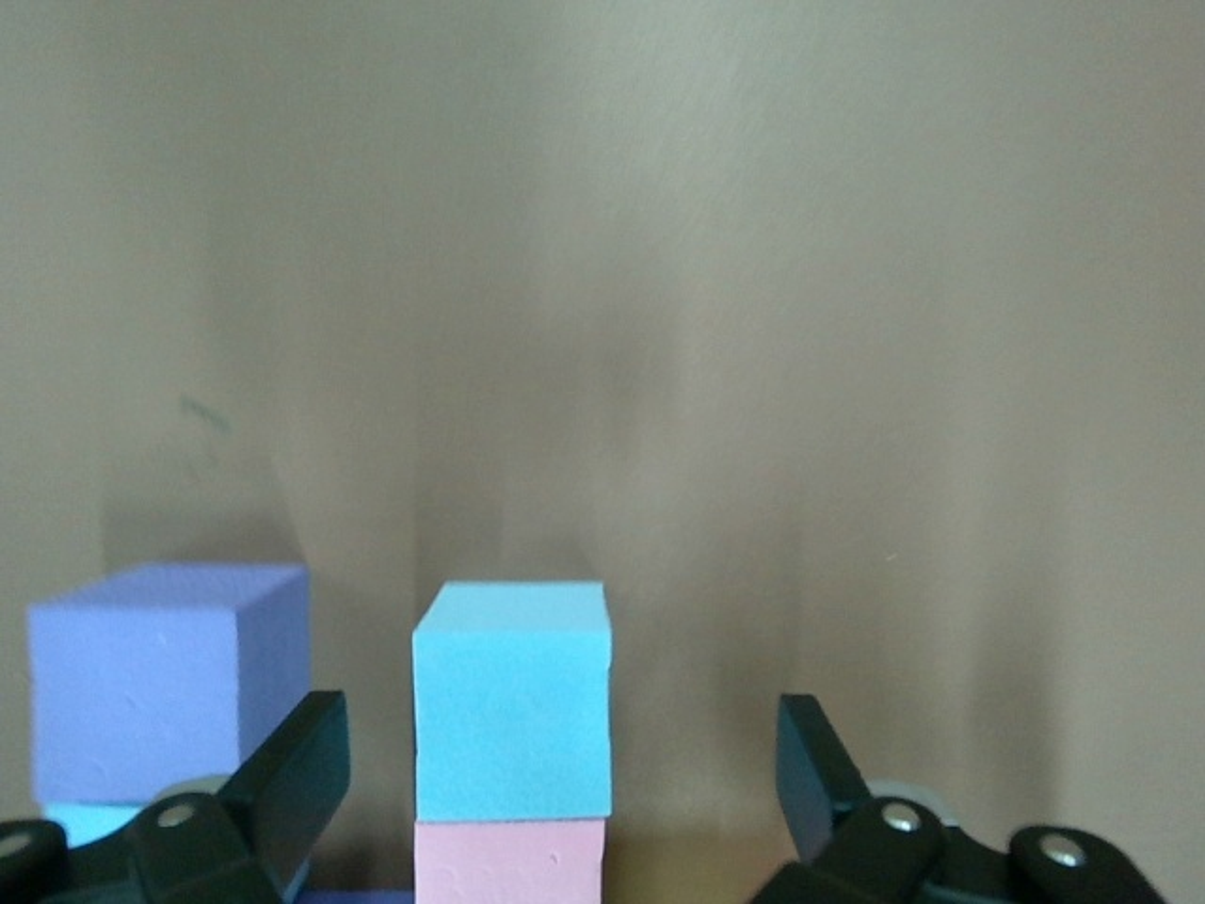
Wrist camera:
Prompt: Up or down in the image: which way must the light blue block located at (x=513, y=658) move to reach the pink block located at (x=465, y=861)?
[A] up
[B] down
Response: B

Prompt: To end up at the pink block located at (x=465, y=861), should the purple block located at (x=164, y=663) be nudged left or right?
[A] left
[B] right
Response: B

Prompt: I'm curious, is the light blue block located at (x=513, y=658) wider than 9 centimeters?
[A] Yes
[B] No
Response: B

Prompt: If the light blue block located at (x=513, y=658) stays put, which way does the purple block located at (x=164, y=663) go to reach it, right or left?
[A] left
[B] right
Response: B

